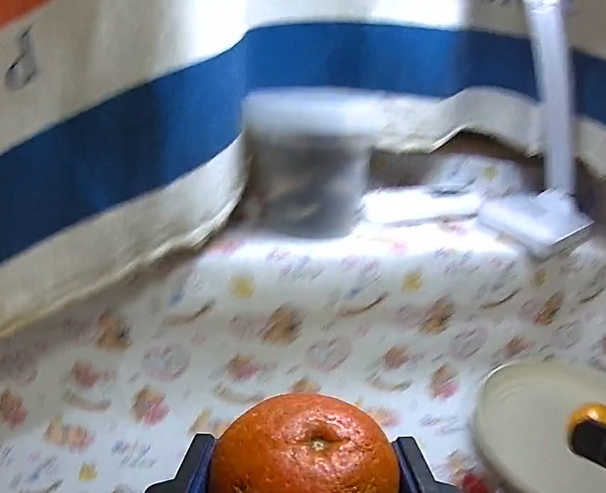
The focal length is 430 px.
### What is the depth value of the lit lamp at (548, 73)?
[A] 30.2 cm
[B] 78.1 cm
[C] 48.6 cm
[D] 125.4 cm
A

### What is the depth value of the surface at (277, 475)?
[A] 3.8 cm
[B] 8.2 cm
B

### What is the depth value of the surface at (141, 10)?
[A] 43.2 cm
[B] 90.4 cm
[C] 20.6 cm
C

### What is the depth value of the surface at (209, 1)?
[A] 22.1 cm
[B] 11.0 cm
A

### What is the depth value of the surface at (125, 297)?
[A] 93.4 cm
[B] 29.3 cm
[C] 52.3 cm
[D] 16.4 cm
B

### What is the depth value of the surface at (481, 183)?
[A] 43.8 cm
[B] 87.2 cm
A

